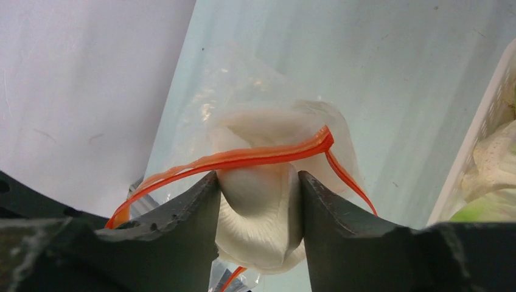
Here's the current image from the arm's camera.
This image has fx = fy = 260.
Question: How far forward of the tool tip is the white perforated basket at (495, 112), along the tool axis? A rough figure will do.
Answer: 7 centimeters

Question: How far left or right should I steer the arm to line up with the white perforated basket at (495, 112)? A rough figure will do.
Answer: Right: 19 centimeters

